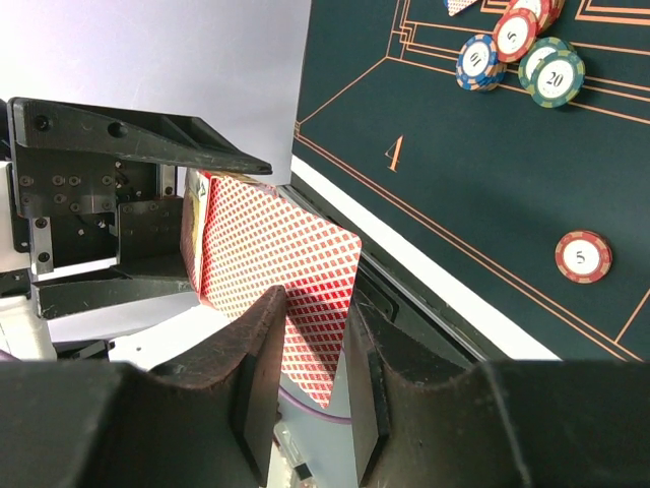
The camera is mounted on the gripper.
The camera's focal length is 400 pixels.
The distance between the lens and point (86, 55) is 547mm.
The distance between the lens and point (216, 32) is 610mm.
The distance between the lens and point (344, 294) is 129mm.
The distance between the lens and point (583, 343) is 316mm.
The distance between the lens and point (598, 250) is 293mm.
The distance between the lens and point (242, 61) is 648mm.
